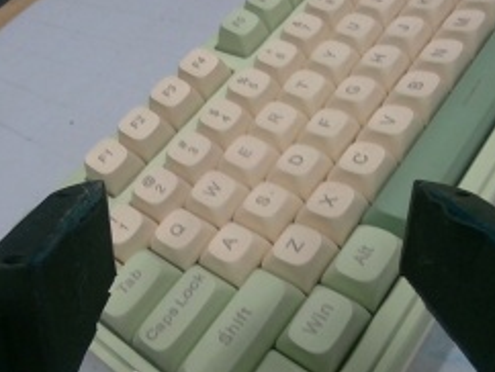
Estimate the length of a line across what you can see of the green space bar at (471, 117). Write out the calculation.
True size ≈ 1.7 cm
Opposite edges: (447, 100), (490, 131)
Apparent size = √((490 - 447)² + (131 - 100)²) = 53 px
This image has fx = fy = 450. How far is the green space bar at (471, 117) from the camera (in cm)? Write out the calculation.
Distance = focal length × true size / apparent size = 450 × 1.7 / 53 = 14.4 cm
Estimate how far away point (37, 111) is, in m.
0.276
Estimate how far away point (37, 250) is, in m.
0.078
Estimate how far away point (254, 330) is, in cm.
12.2
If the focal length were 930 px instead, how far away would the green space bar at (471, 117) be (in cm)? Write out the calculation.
Distance = focal length × true size / apparent size = 930 × 1.7 / 53 = 29.8 cm
